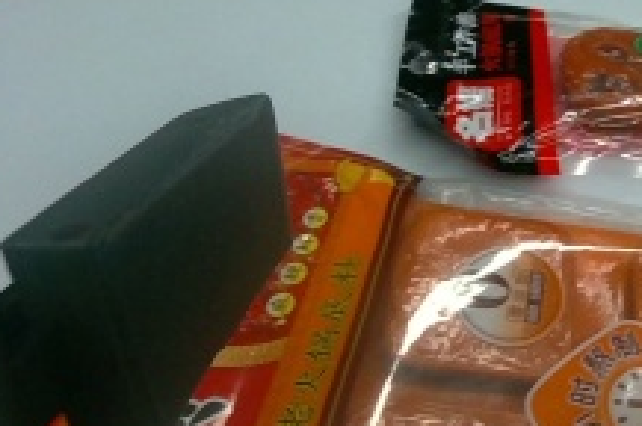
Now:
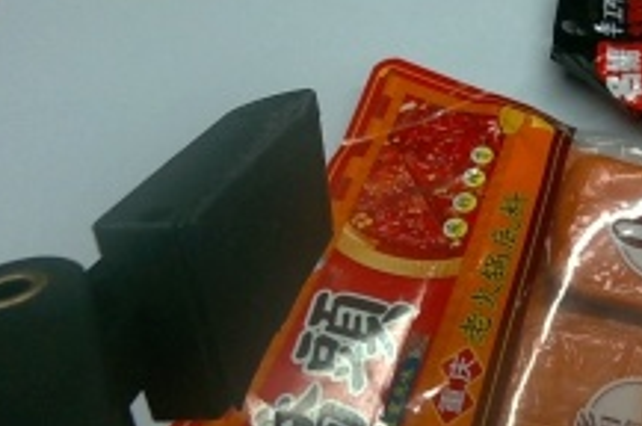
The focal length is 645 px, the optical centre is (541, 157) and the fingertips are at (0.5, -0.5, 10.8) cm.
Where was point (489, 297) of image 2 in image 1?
[313, 382]
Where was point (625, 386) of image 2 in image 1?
out of view
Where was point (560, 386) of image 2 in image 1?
out of view
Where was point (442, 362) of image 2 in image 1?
out of view
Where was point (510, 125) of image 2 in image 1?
[347, 182]
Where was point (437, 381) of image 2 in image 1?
out of view
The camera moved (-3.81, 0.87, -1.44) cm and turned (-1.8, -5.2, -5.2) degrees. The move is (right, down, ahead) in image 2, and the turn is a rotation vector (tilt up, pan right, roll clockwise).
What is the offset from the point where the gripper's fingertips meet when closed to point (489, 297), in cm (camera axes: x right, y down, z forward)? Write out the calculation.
Match in image 1: (313, 382)
Lens distortion: small
With the camera's turn undone = (313, 382) rotated by (1.8, 5.2, 5.2) degrees = (361, 335)
Disparity in x = 361 - 489 = -128 px
Pixels from centre = 361 - 541 = -180 px
Depth = (focal length * move right - pixels from centre * move ahead) / disparity = (645 * (-3.81) - (-180) * (-1.44)) / (-128) = (-2457.45 - 259.2) / (-128) = -2716.65 / (-128) = 21.2 cm
Right of the camera = (x - centre x) * depth / focal length = (489 - 541) * 21.2 / 645 = -1.7 cm
Down from the camera = (y - centre y) * depth / focal length = (297 - 157) * 21.2 / 645 = 4.6 cm
From the fingertips = (right, down, depth) - fingertips = (-1.7, 4.6, 21.2) - (0.5, -0.5, 10.8) = (-2.2, 5.1, 10.4) cm
Would the fingertips close on that exact spot? no
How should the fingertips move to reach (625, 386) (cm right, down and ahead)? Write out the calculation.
Match in image 1: out of view, so can't triangulate
Depth ~ 18.9 cm
Right of the camera = (x - centre x) * depth / focal length = (625 - 541) * 18.9 / 645 = 2.5 cm
Down from the camera = (y - centre y) * depth / focal length = (386 - 157) * 18.9 / 645 = 6.7 cm
From the fingertips = (right, down, depth) - fingertips = (2.5, 6.7, 18.9) - (0.5, -0.5, 10.8) = (2.0, 7.2, 8.1) cm
Would the fingertips close on that exact spot? no
